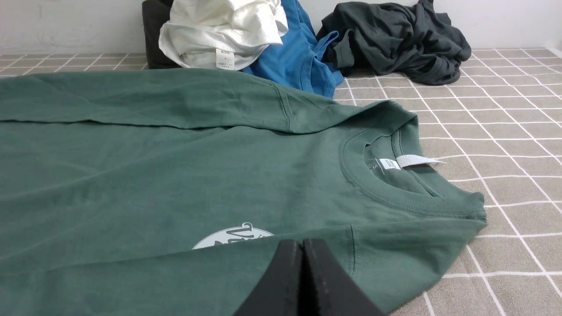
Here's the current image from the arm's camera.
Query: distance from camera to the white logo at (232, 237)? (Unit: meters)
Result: 0.34 meters
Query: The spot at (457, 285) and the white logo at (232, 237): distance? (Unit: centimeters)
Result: 18 centimeters
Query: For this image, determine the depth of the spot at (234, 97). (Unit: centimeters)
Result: 51 centimeters
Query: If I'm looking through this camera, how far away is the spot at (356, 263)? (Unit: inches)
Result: 12 inches
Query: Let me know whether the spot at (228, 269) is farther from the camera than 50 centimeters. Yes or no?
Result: no
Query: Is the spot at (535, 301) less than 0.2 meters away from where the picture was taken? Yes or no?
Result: no
